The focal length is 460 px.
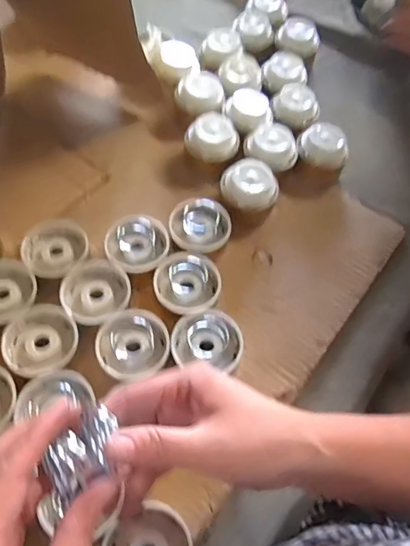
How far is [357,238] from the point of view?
0.542 meters

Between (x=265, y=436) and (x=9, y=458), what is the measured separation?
0.135 m

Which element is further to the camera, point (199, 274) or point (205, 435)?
point (199, 274)

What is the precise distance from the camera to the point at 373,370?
1.574ft

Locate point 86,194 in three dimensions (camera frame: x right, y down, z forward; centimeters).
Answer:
(-14.2, -9.4, 54.9)

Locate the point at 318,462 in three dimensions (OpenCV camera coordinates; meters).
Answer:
(0.067, 0.112, 0.267)

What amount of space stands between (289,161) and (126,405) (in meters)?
0.388

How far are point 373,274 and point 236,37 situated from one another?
1.281 feet

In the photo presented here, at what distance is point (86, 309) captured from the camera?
44.8 cm

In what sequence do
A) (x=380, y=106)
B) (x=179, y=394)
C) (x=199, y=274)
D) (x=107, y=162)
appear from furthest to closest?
(x=380, y=106), (x=107, y=162), (x=199, y=274), (x=179, y=394)

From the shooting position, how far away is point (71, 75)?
0.630m

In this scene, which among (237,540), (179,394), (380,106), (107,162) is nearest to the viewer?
(179,394)

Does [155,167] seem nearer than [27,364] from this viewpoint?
No

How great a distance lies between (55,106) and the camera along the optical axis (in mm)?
611

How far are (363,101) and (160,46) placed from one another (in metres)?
0.306

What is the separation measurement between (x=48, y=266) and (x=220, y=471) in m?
0.304

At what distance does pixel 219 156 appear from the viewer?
0.557m

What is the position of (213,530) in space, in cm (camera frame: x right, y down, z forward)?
(0.7, 21.9, 38.2)

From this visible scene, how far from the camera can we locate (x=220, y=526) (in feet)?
1.257

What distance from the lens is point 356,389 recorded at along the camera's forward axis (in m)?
0.464

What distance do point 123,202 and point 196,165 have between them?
10.4 centimetres

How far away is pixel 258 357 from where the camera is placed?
462mm

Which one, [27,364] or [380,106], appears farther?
[380,106]
